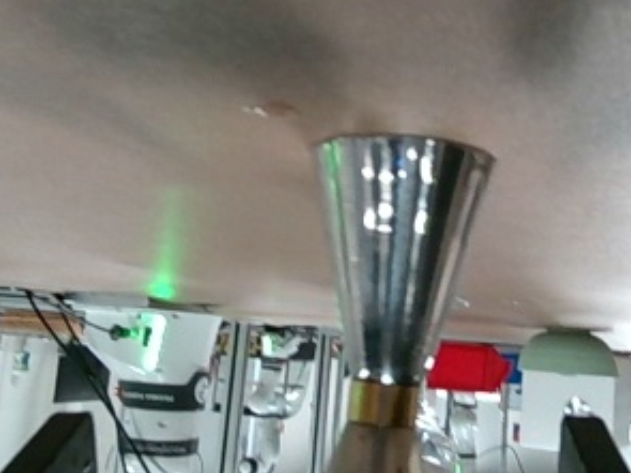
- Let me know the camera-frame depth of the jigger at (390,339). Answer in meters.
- Approx. 0.174 m
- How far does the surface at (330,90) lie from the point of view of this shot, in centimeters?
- Approx. 14.0 cm
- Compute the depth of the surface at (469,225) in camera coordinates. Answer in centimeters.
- Approx. 18.1 cm
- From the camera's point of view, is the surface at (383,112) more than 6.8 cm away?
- Yep
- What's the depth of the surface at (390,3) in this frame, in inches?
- Approx. 4.0 in
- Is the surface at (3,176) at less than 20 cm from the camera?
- Nope
